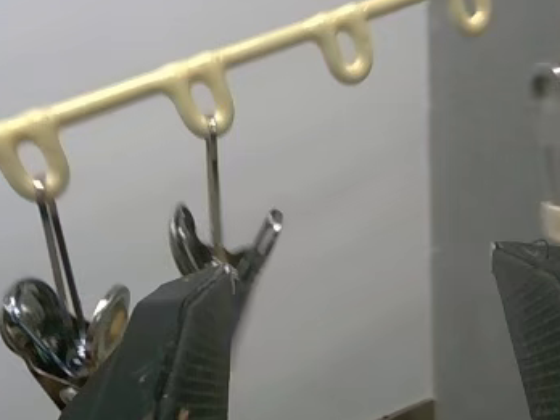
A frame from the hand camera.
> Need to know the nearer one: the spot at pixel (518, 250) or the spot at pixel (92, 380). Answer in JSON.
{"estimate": "spot at pixel (92, 380)"}
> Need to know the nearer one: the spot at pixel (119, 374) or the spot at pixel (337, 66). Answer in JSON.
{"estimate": "spot at pixel (119, 374)"}
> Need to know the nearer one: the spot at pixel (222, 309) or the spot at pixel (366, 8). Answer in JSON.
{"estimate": "spot at pixel (222, 309)"}
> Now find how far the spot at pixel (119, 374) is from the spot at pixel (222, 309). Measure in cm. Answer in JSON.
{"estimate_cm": 2.7}
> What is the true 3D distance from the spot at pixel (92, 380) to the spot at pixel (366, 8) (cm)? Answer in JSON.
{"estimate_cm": 13.5}
